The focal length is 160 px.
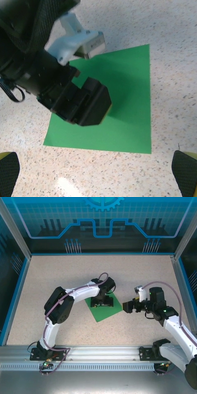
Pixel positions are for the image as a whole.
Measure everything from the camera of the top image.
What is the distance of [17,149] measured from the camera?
0.330 meters

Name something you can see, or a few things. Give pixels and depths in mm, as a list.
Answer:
- sheet (129, 103): 268 mm
- table (191, 61): 253 mm

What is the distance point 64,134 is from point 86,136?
0.154 feet

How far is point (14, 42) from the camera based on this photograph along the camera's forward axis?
0.132 metres

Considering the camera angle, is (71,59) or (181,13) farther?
(71,59)

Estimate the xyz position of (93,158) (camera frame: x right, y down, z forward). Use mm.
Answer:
(-8, 95, 254)

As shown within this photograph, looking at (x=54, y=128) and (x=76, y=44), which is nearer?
(x=76, y=44)

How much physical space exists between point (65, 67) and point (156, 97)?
0.481 ft

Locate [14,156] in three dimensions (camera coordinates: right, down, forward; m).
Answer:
(-0.047, 0.032, 0.088)

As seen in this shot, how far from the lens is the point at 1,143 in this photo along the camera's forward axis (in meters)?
0.357

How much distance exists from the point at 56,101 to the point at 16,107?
255 mm

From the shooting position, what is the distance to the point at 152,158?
0.720 feet

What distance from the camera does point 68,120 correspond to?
0.613 ft

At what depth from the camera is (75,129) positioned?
291mm

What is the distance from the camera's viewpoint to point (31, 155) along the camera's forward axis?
1.009 ft

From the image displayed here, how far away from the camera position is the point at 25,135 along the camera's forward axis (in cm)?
33.6

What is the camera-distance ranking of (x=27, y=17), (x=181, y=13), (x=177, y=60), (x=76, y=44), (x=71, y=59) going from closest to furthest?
(x=27, y=17) < (x=76, y=44) < (x=177, y=60) < (x=181, y=13) < (x=71, y=59)

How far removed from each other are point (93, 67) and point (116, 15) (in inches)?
5.64
